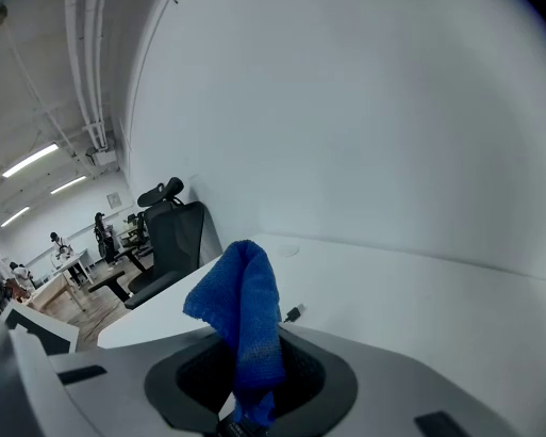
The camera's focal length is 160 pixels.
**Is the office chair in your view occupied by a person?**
No, it's empty.

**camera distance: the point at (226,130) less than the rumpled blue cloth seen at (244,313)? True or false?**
false

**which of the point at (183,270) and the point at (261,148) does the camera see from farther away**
In terms of distance to the camera, between the point at (183,270) and the point at (261,148) the larger belongs to the point at (183,270).

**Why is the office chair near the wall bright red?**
It isn't red; it's black.

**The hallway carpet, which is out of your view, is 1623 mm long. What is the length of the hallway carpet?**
1623 mm

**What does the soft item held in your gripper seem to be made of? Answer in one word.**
Fabric

